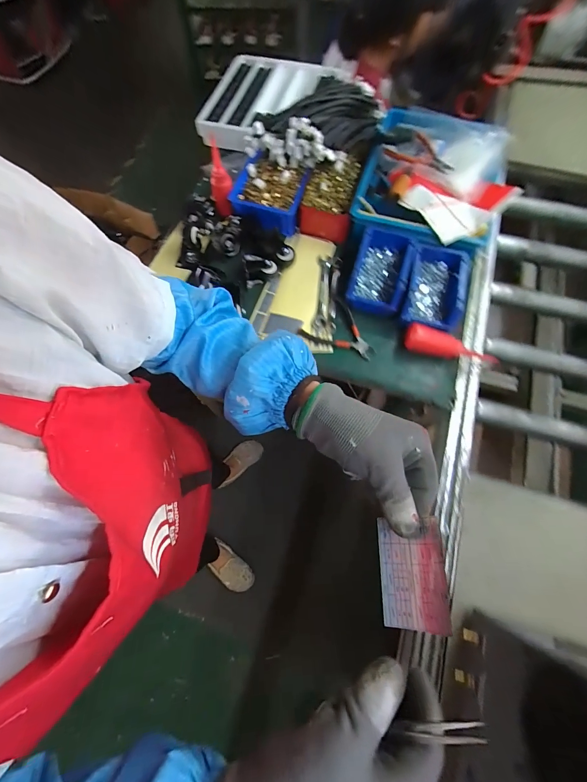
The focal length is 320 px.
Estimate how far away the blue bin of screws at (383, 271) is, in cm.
64.7
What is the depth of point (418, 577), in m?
0.240
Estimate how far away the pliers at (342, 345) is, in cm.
62.7
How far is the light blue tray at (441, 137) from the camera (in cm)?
70.3
